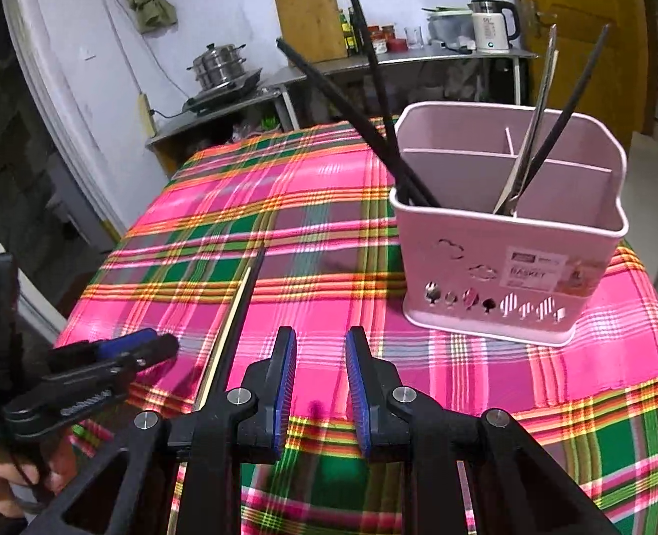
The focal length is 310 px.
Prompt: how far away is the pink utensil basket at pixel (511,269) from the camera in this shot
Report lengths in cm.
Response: 15.8

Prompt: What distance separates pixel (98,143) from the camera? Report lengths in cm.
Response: 97.0

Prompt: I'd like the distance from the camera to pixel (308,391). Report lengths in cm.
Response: 21.4

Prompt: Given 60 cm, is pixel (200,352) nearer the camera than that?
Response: Yes.

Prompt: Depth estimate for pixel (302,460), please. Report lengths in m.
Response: 0.177

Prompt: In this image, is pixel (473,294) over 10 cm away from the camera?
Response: Yes.

